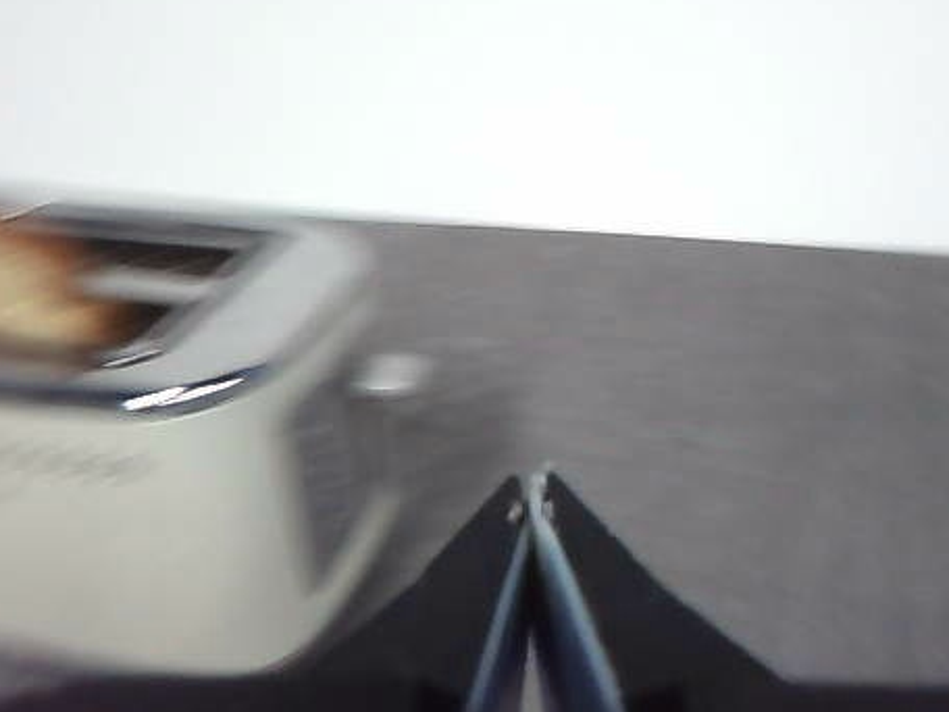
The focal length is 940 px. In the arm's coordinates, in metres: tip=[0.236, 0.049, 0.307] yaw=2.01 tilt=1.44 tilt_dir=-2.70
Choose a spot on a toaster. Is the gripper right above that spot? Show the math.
Toaster: at (103, 448)
Going straight down, the gripper lands: below the image
Error right in the image ≈ -0.169 m
Error up in the image ≈ 0.205 m
Image right, in the arm's axes = (cos(yaw), sin(yaw)) = (cos(2.01), sin(2.01)) = (-0.425, 0.905)
Image up, in the arm's axes = (-sin(yaw), cos(yaw)) = (-0.905, -0.425)
Move = error right × image right + error up × image up = -0.169 × (-0.425, 0.905) + 0.205 × (-0.905, -0.425) = (-0.114, -0.240) m
Goal = tip + move = (0.236, 0.049) + (-0.114, -0.240) = (0.122, -0.191) m
Distance to move = √((-0.114)² + (-0.240)²) = 0.266 m
Lined up (within 0.02 m)? 0.266 ≥ 0.02, so no
